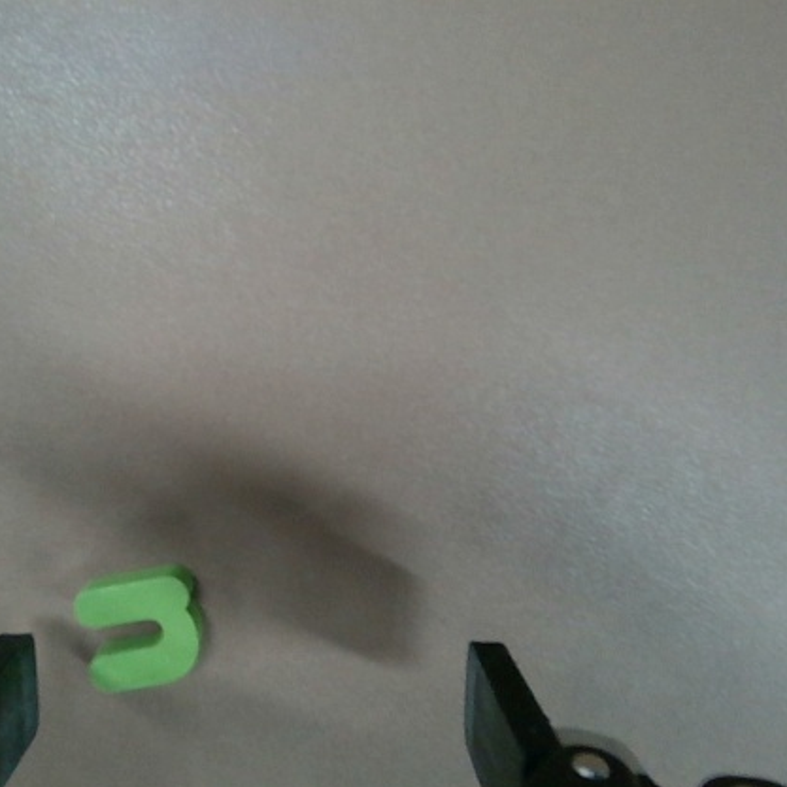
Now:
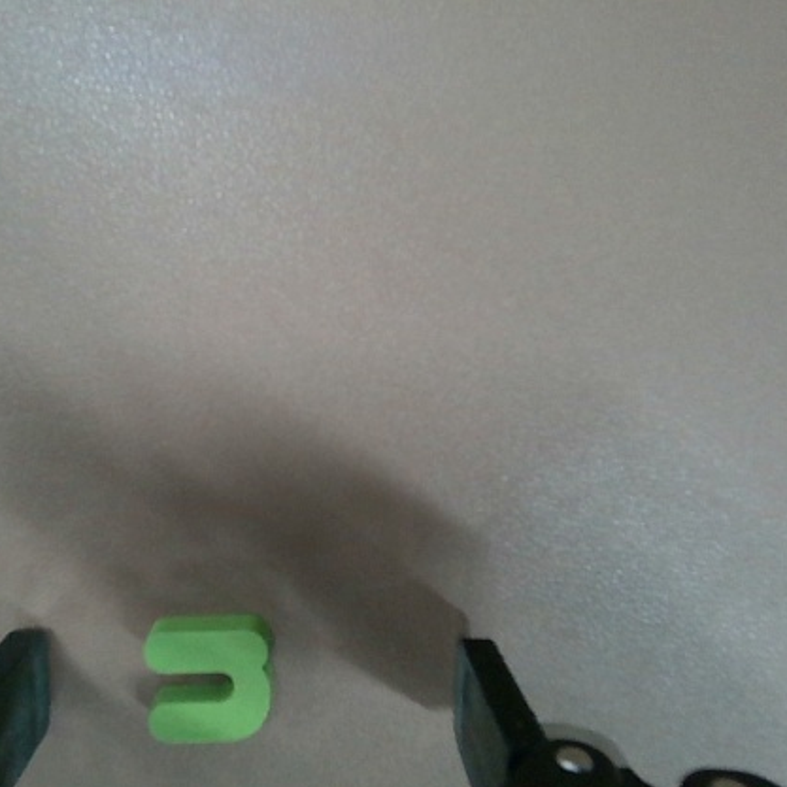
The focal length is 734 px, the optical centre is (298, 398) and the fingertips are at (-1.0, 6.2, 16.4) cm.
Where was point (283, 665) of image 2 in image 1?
[210, 608]
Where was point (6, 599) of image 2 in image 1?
out of view
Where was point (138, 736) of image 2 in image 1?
[77, 689]
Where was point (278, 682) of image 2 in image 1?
[207, 624]
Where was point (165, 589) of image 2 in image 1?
[94, 556]
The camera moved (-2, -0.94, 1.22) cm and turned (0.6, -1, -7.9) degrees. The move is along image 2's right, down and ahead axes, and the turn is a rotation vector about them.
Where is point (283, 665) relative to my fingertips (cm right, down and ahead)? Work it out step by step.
In image 1: (210, 608)
Lens distortion: small
With the camera's turn undone = (210, 608) rotated by (-0.6, 1, 7.9) degrees = (194, 603)
Shift in x = 194 - 283 = -89 px
Pixels from centre = 194 - 298 = -104 px
Depth = (focal length * move right - pixels from centre * move ahead) / shift = (734 * (-2) - (-104) * 1.22) / (-89) = (-1468 - (-126.88)) / (-89) = -1341.12 / (-89) = 15.1 cm
Right of the camera = (x - centre x) * depth / focal length = (283 - 298) * 15.1 / 734 = -0.3 cm
Down from the camera = (y - centre y) * depth / focal length = (665 - 398) * 15.1 / 734 = 5.5 cm
From the fingertips = (right, down, depth) - fingertips = (-0.3, 5.5, 15.1) - (-1.0, 6.2, 16.4) = (0.7, -0.7, -1.3) cm
Is that point where the fingertips would close? yes
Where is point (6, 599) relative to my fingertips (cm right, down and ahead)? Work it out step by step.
In image 1: out of view, so can't triangulate
Depth ≈ 14.6 cm
Right of the camera = (x - centre x) * depth / focal length = (6 - 298) * 14.6 / 734 = -5.8 cm
Down from the camera = (y - centre y) * depth / focal length = (599 - 398) * 14.6 / 734 = 4.0 cm
From the fingertips = (right, down, depth) - fingertips = (-5.8, 4.0, 14.6) - (-1.0, 6.2, 16.4) = (-4.8, -2.2, -1.8) cm
Is that point where the fingertips would close? no
